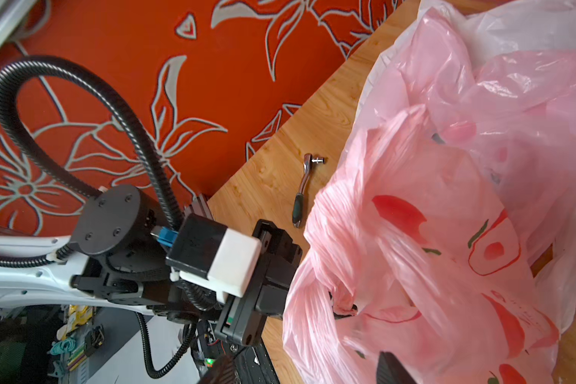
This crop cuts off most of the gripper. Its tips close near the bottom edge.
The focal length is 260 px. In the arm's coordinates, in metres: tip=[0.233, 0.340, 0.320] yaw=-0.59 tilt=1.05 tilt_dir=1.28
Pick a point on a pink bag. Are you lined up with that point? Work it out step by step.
Pink bag: pixel (421, 252)
Where the gripper would land, going straight down: (350, 370)
Gap right in the picture: about 0.045 m
Gap up in the picture: about 0.055 m
Picture right, in the arm's axes = (cos(yaw), sin(yaw)) = (cos(-0.59), sin(-0.59)) = (0.831, -0.556)
Picture up, in the arm's axes = (-sin(yaw), cos(yaw)) = (0.556, 0.831)
Move = gap right * picture right + gap up * picture up = 0.045 * (0.831, -0.556) + 0.055 * (0.556, 0.831) = (0.068, 0.021) m
Goal = tip + move = (0.233, 0.340) + (0.068, 0.021) = (0.301, 0.361) m
Length of the move = sqrt(0.068^2 + 0.021^2) = 0.071 m
Lined up (within 0.02 m)? 0.071 >= 0.02, so no
